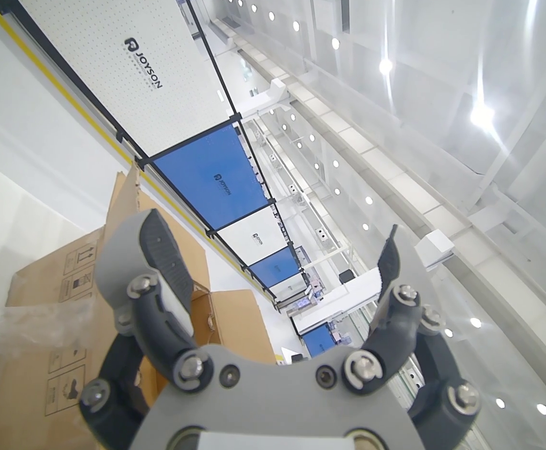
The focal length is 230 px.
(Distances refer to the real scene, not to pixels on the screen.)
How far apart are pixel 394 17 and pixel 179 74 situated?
14.191 ft

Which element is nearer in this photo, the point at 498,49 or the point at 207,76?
the point at 207,76

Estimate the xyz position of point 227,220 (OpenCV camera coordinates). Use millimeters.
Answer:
(-691, -75, 3569)

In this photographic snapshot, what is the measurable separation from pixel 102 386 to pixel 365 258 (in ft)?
23.961

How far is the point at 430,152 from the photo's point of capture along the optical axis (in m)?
4.702

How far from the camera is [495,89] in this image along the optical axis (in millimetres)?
3117

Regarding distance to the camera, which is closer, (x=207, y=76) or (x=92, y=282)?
(x=92, y=282)

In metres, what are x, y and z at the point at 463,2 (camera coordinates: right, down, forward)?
(2.814, -3.301, 2.795)

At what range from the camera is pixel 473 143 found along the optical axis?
389.0 centimetres

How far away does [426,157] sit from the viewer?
4.834m

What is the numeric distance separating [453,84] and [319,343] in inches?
250.04

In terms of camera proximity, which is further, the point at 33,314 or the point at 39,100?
the point at 39,100

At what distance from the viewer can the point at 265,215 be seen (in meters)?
3.703

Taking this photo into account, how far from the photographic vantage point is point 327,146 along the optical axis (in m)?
6.924

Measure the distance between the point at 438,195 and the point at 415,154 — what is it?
3.440 ft

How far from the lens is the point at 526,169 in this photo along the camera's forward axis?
10.694ft

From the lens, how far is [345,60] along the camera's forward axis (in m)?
5.343

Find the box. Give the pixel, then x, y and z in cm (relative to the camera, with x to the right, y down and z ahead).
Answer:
[38,346], at (-20.9, 10.9, 19.6)
